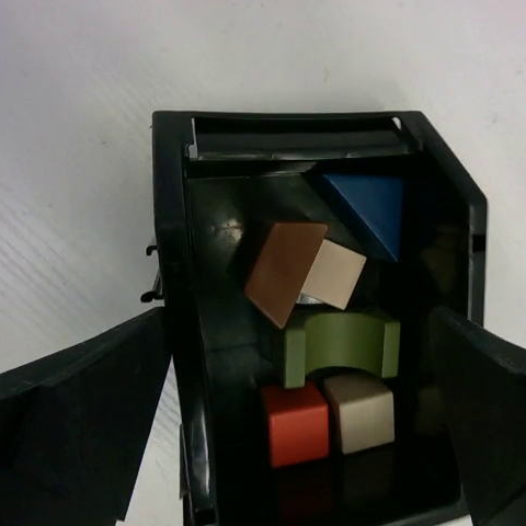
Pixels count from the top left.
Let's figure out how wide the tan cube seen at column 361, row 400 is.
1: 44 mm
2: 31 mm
2
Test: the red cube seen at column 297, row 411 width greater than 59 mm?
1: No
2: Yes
1
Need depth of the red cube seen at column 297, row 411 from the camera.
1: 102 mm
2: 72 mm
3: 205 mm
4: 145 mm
3
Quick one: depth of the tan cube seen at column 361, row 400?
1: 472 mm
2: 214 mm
2
